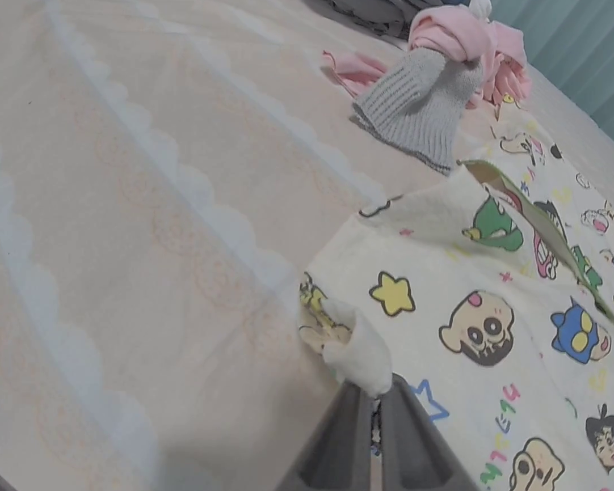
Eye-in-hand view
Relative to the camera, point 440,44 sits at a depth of 198 millimetres.
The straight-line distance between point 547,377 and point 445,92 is 255 millimetres.
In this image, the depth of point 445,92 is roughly 238 millimetres.
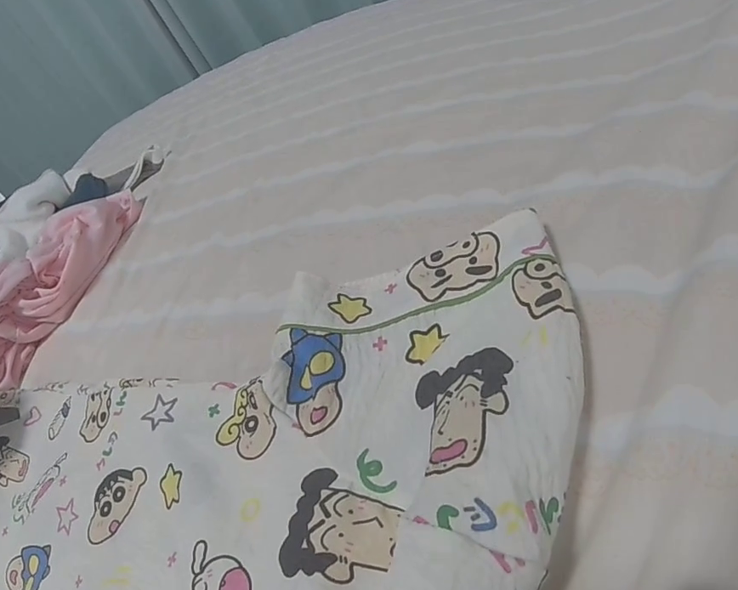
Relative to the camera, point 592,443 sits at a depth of 145 millimetres.
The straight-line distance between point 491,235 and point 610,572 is 167 millimetres.
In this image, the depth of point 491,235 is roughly 227 millimetres.
